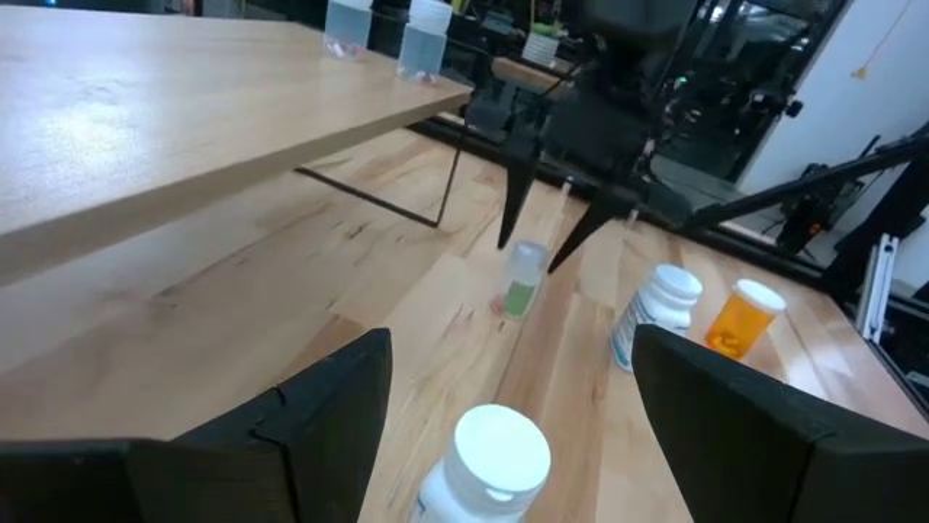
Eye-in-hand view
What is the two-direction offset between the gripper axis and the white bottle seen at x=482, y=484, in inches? left 0.2; down 2.9
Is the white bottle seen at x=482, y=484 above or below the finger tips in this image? below
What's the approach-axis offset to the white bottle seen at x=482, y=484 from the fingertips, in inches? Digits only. 1.3
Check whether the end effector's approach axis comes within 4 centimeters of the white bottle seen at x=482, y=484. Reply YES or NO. NO
